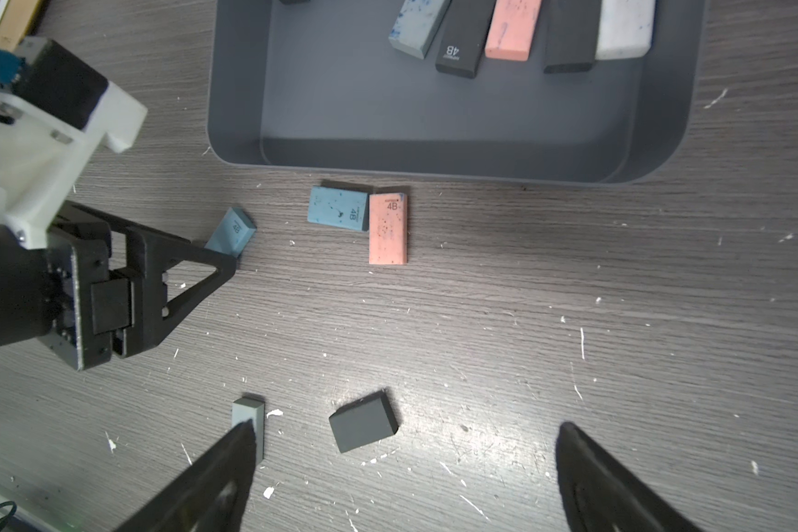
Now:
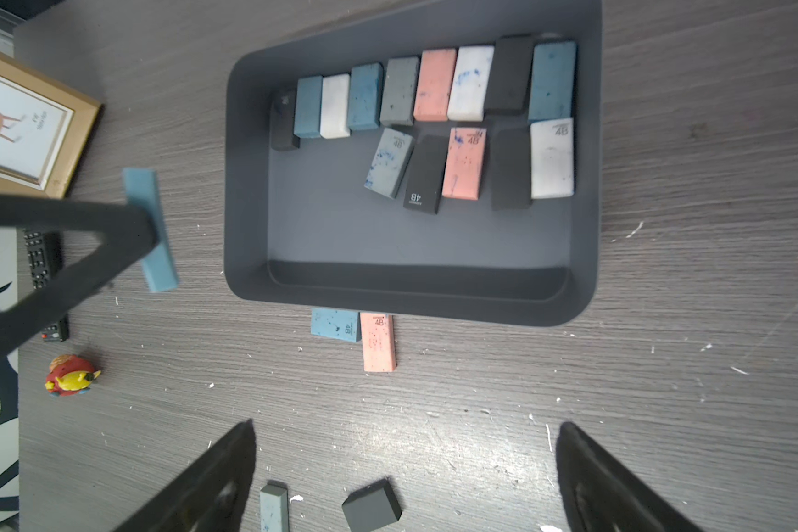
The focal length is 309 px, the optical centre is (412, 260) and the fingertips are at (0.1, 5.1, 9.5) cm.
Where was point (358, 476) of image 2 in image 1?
[350, 387]
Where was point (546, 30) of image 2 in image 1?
out of view
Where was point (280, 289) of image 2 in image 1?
[272, 165]
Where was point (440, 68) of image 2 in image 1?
out of view
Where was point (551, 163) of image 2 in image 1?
[627, 8]
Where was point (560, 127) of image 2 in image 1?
out of view
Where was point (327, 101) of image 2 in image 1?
out of view
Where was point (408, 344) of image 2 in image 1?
[423, 236]
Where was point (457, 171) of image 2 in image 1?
[507, 19]
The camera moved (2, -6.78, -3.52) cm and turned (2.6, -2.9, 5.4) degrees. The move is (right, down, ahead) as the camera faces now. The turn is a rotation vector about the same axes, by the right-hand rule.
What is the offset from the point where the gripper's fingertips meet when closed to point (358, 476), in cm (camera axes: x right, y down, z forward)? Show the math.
In image 1: (350, 387)
Lens distortion: small, but non-square pixels can throw off triangulation
Estimated depth ≈ 25.5 cm
Right of the camera ≈ -4.4 cm
Down from the camera ≈ 16.6 cm
From the fingertips = (right, down, depth) - fingertips = (-4.4, 16.6, 25.5) - (0.1, 5.1, 9.5) = (-4.5, 11.5, 16.0) cm
If I closed now, would that point be between the fingertips? no
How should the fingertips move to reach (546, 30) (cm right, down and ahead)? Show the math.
In image 1: out of view, so can't triangulate
Estimated depth ≈ 19.5 cm
Right of the camera ≈ 8.5 cm
Down from the camera ≈ -13.5 cm
From the fingertips = (right, down, depth) - fingertips = (8.5, -13.5, 19.5) - (0.1, 5.1, 9.5) = (8.4, -18.6, 10.0) cm
If I closed now, would that point be between the fingertips? no
